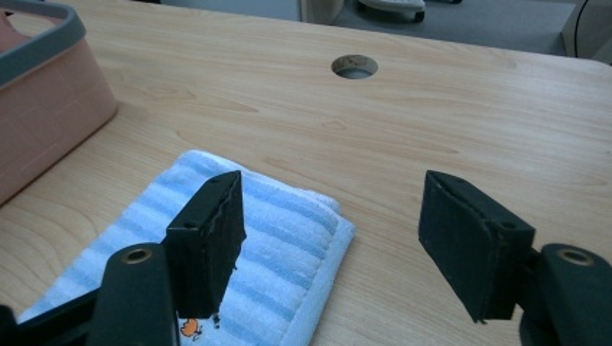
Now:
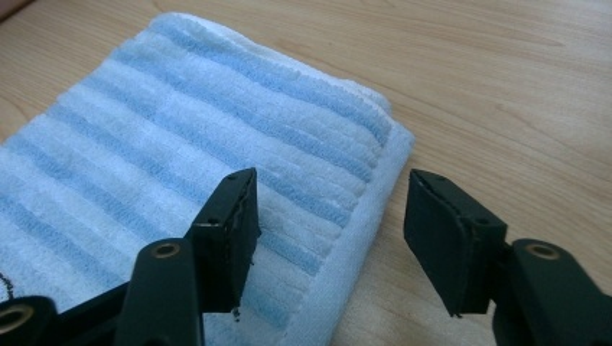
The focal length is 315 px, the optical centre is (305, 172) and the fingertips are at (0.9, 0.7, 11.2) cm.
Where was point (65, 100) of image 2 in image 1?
[127, 214]
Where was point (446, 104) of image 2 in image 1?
[379, 199]
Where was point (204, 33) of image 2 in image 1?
[217, 166]
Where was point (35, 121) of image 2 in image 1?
[109, 230]
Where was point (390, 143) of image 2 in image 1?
[337, 232]
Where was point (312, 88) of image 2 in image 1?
[287, 199]
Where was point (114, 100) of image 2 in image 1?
[159, 212]
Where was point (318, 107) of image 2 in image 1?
[290, 211]
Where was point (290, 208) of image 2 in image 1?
[275, 278]
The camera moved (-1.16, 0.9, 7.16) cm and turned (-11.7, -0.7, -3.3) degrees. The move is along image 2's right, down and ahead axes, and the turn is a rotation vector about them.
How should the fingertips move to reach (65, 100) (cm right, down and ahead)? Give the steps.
Same point in image 1: (127, 214)
Lens distortion: small
Without the rotation = (127, 214) rotated by (11.7, 0.7, 3.3) degrees = (132, 139)
Shift in x = 132 − 65 = 67 px
Pixels from centre = 132 − 305 = -173 px
Depth = (focal length × move right − pixels from centre × move ahead) / shift = (315 × (-1.16) − (-173) × 7.16) / 67 = (-365.4 − (-1238.68)) / 67 = 873.28 / 67 = 13.0 cm
Right of the camera ≈ -10.0 cm
Down from the camera ≈ -3.1 cm
From the fingertips = (right, down, depth) − fingertips = (-10.0, -3.1, 13.0) − (0.9, 0.7, 11.2) = (-10.9, -3.8, 1.8) cm
Would the fingertips close on that exact spot? no
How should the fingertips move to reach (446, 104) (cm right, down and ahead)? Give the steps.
Same point in image 1: (379, 199)
Lens distortion: small
Without the rotation = (379, 199) rotated by (11.7, 0.7, 3.3) degrees = (383, 139)
Shift in x = 383 − 446 = -63 px
Pixels from centre = 383 − 305 = 78 px
Depth = (focal length × move right − pixels from centre × move ahead) / shift = (315 × (-1.16) − 78 × 7.16) / (-63) = (-365.4 − 558.48) / (-63) = -923.88 / (-63) = 14.7 cm
Right of the camera = (x − centre x) × depth / focal length = (446 − 305) × 14.7 / 315 = 6.6 cm
Down from the camera = (y − centre y) × depth / focal length = (104 − 172) × 14.7 / 315 = -3.2 cm
From the fingertips = (right, down, depth) − fingertips = (6.6, -3.2, 14.7) − (0.9, 0.7, 11.2) = (5.7, -3.9, 3.5) cm
Would the fingertips close on that exact spot? no
